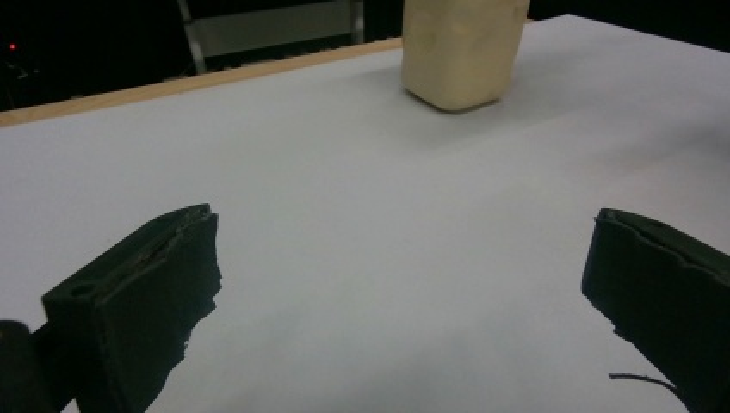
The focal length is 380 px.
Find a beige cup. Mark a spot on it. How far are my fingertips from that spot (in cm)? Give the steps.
Where the fingertips would meet: at (396, 231), depth ≈ 11.4 cm
Beige cup: at (465, 47), depth ≈ 29.2 cm
Forward = object depth - fingertip depth = 29.2 - 11.4 = 17.8 cm
Right of the fingertips ≈ 6.9 cm
Down from the fingertips ≈ -13.3 cm
Straight-line distance = √(forward² + right² + down²) = √(17.8² + 6.9² + (-13.3)²) = 23.3 cm
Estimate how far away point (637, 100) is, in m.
0.357
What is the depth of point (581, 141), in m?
0.299
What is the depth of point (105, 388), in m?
0.057
